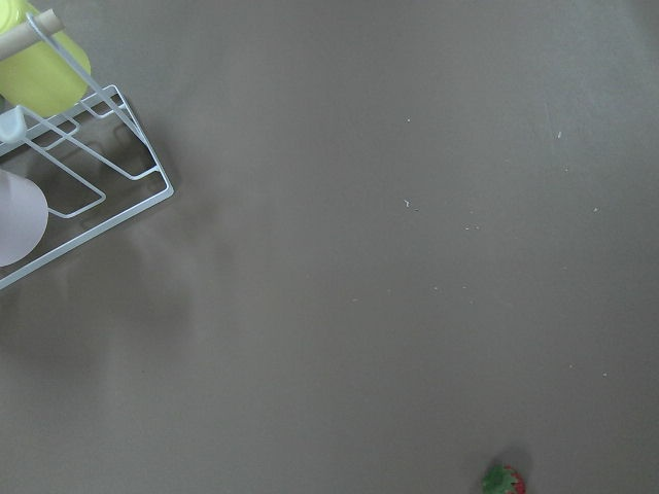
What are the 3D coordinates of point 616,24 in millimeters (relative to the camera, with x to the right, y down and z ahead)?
(297, -234, 494)

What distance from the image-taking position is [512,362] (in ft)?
1.382

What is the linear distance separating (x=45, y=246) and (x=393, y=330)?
0.341 m

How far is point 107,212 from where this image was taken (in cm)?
46.6

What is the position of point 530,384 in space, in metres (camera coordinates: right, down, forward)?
(0.174, 0.117, 0.416)

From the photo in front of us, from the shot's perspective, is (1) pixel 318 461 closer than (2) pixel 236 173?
Yes

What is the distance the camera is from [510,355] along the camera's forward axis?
423 millimetres

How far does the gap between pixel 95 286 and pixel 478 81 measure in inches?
16.76

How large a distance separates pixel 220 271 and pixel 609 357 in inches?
14.03

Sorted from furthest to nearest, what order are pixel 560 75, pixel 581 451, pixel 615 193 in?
1. pixel 560 75
2. pixel 615 193
3. pixel 581 451

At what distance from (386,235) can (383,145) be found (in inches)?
3.61

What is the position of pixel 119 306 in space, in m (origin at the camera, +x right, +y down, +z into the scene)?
(-0.196, 0.053, 0.447)

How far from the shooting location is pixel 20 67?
0.351 m

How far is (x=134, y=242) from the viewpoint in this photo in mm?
461

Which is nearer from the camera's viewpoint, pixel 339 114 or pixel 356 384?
pixel 356 384

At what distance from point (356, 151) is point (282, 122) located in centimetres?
8.1

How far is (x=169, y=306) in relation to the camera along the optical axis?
1.461ft

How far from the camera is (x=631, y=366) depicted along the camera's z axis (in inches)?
16.38

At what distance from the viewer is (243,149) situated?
0.478m

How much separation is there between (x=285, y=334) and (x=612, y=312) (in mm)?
293

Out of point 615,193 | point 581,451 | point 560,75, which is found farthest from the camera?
point 560,75

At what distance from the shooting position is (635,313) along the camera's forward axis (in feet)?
1.399
